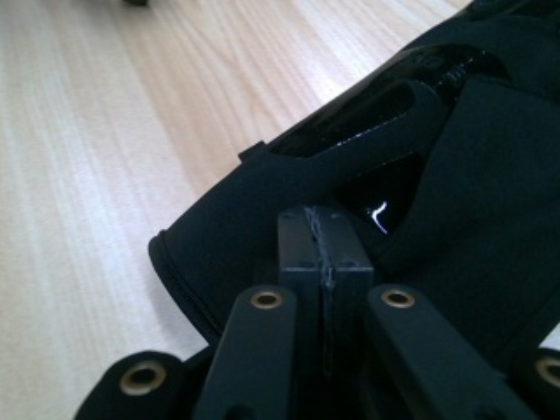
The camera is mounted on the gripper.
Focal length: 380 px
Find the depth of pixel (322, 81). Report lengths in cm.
Depth: 15 centimetres.
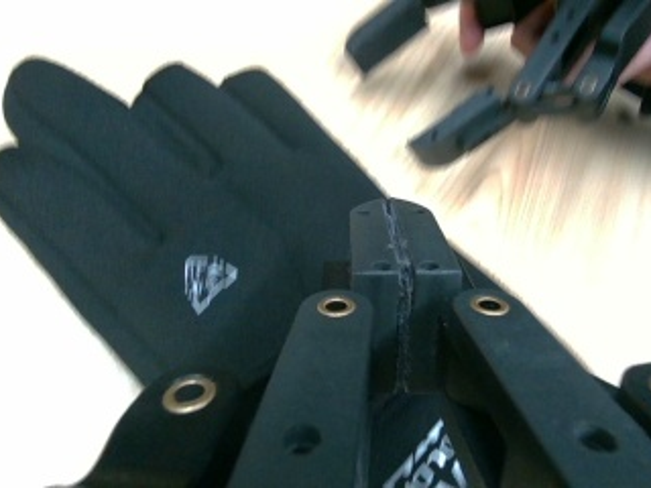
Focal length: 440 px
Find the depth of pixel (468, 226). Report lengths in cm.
Depth: 20 centimetres.
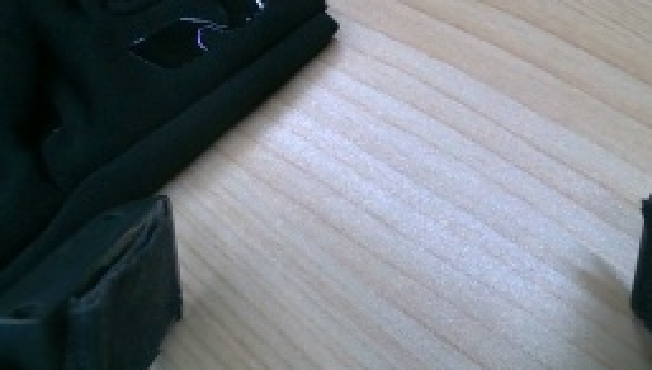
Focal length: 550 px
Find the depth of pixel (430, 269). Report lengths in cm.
Depth: 11 centimetres.
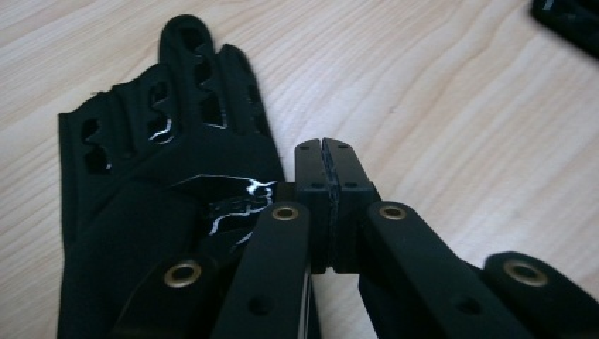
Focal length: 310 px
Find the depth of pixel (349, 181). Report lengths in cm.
Depth: 9 centimetres.
